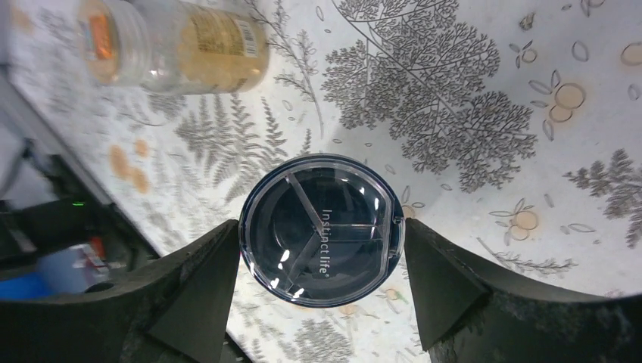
what is distance of the point at (x=593, y=164) to the camera
Give it in centimeters. A rough figure will do. Answer in a sentence.
Relative to the camera, the point at (x=593, y=164) sits at a depth of 14 cm.
Is the round dark-blue pill case at pixel (x=322, y=231) less than 9.4 cm out from the lens?
No
Distance from the round dark-blue pill case at pixel (x=322, y=231) to the point at (x=593, y=164) (centimeters)? A rough figure will do. Answer in a sentence.
Measured in 3D, the distance from the point at (x=593, y=164) to the round dark-blue pill case at pixel (x=322, y=231) is 12 cm.
Is the point at (x=29, y=146) further away from the camera than the point at (x=608, y=183)?
Yes
